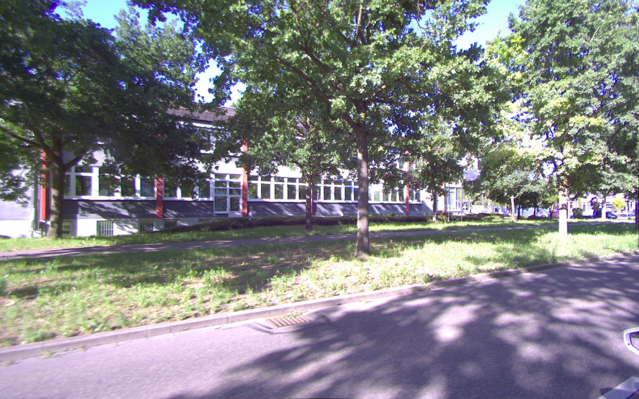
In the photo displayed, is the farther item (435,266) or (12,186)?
(12,186)

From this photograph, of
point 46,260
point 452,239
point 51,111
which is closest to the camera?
point 46,260

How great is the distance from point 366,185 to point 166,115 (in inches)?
379

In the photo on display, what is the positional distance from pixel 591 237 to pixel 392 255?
10.4 m

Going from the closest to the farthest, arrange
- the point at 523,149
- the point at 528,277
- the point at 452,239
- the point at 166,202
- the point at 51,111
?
1. the point at 528,277
2. the point at 51,111
3. the point at 452,239
4. the point at 523,149
5. the point at 166,202

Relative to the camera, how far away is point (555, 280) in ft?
22.7

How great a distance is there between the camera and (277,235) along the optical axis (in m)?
14.8

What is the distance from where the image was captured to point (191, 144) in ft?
50.0

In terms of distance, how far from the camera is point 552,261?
9289 mm

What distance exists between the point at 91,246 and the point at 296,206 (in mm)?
18270

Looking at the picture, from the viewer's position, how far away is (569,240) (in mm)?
12666

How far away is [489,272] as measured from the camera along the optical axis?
7.77m

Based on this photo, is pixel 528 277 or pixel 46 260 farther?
pixel 46 260

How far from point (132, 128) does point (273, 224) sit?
10310mm

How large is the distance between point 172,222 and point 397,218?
17069 mm

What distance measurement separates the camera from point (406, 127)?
44.1ft

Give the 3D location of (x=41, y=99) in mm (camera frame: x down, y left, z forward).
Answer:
(-2933, 8376, 9793)

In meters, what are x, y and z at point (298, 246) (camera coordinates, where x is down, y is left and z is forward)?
(1.46, 0.81, 11.22)

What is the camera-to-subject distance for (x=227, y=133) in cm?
900

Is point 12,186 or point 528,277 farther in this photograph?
point 12,186

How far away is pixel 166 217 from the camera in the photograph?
22751 millimetres

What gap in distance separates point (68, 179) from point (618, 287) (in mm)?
24977

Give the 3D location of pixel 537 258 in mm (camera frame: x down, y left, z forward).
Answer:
(1529, -6054, 9212)
